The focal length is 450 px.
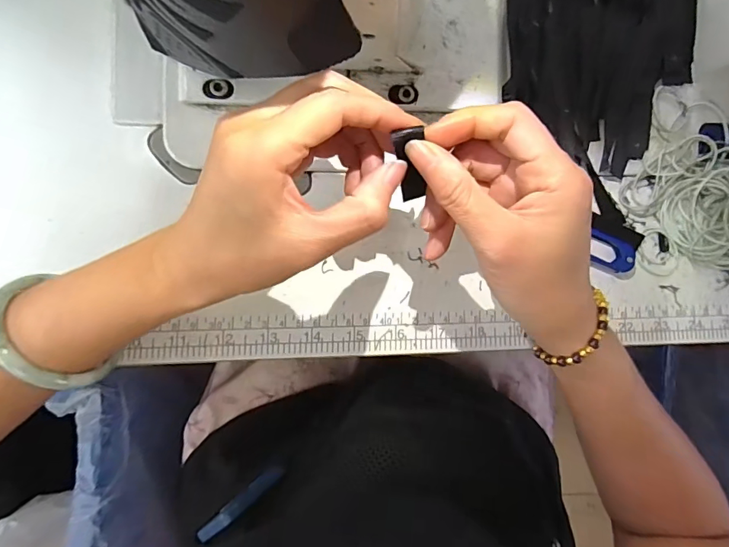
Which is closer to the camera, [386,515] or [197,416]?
[386,515]

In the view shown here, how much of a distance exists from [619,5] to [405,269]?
228mm

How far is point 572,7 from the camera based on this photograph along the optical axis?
0.272 meters

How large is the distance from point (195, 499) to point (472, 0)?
1.591 feet

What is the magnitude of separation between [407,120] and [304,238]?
69 mm

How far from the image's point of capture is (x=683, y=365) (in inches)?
26.73

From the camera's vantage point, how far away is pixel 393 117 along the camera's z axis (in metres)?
0.195

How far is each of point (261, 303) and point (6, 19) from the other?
226 millimetres

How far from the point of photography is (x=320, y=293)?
0.961ft

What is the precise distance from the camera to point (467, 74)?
0.903ft

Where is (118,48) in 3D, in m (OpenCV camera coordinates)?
(-0.148, -0.139, 0.286)

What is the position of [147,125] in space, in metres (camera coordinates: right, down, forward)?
(-0.132, -0.094, 0.294)

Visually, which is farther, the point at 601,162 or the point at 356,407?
the point at 356,407

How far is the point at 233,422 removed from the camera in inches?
18.32

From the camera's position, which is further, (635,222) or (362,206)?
(635,222)

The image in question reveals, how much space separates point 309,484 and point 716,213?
0.332 m

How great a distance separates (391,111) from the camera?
0.194m

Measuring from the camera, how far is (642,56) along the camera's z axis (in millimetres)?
270

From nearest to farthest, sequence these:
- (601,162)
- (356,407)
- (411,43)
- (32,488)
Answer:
(411,43) → (601,162) → (356,407) → (32,488)

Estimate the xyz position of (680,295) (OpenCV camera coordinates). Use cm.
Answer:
(21.9, 1.5, 29.1)

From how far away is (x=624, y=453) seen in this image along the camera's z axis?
264mm

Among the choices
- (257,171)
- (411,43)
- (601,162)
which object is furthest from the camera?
(601,162)

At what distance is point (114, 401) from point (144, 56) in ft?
1.042
